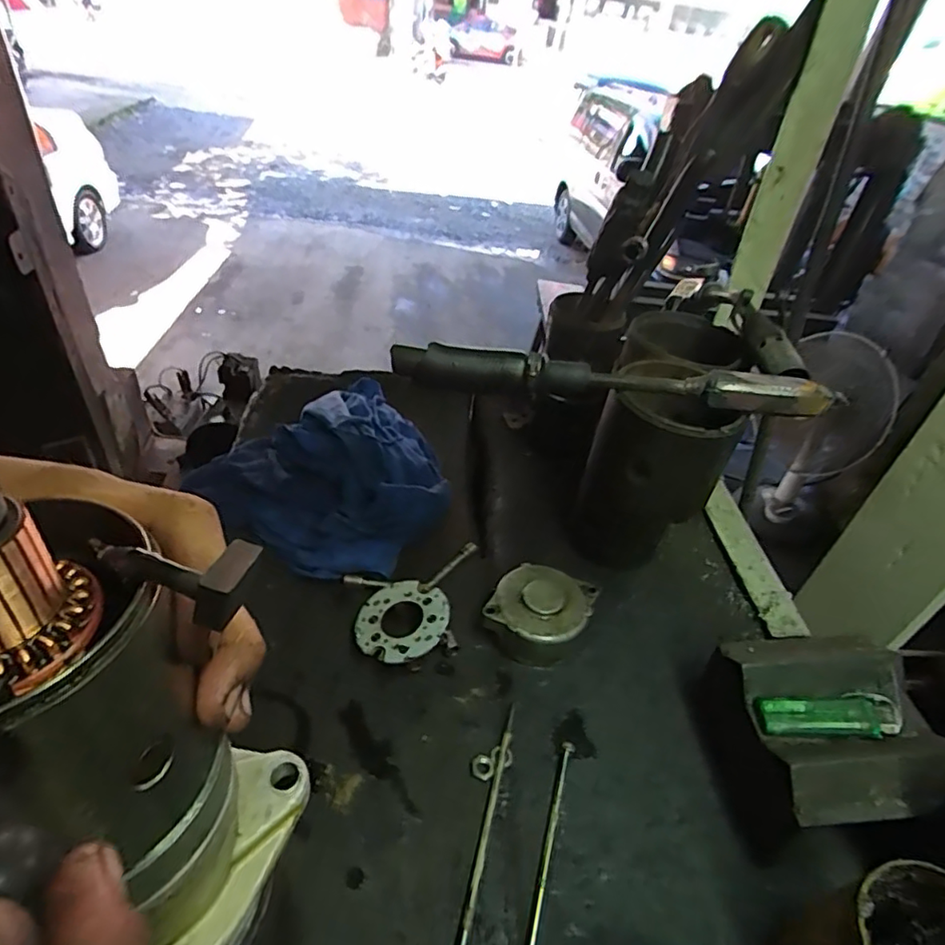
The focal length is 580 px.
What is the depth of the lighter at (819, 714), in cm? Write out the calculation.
Edge pixels: (754, 713), (898, 715)
Actual size across the line of sight: about 9.1 cm
Size in the image = sqrt((898 - 754)^2 + (715 - 713)^2) = 144 px
Depth = focal length * actual size / size in the image = 580 * 9.1 / 144 = 36.7 cm
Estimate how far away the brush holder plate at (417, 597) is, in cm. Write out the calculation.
Edge pixels: (345, 583), (477, 547)
Actual size across the line of sight: about 11.6 cm
Size in the image = sqrt((477 - 345)^2 + (583 - 547)^2) = 137 px
Depth = focal length * actual size / size in the image = 580 * 11.6 / 137 = 49.1 cm
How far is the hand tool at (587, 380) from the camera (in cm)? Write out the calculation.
Edge pixels: (390, 361), (834, 403)
Actual size across the line of sight: about 28.4 cm
Size in the image = sqrt((834 - 390)^2 + (403 - 361)^2) = 446 px
Depth = focal length * actual size / size in the image = 580 * 28.4 / 446 = 36.9 cm
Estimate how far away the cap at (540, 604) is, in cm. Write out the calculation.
Edge pixels: (497, 584), (586, 625)
Actual size across the line of sight: about 8.3 cm
Size in the image = sqrt((586 - 497)^2 + (625 - 584)^2) = 98 px
Depth = focal length * actual size / size in the image = 580 * 8.3 / 98 = 49.1 cm
